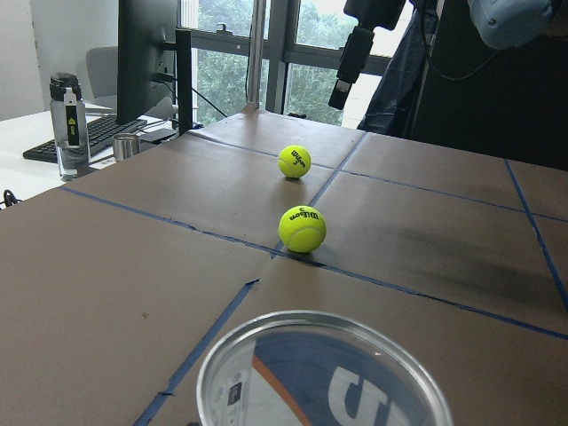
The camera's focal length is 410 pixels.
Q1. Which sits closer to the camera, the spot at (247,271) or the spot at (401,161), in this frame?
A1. spot at (247,271)

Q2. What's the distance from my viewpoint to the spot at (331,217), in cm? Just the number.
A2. 71.3

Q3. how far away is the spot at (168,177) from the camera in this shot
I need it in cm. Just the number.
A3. 78.7

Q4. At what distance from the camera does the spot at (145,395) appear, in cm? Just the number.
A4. 35.8

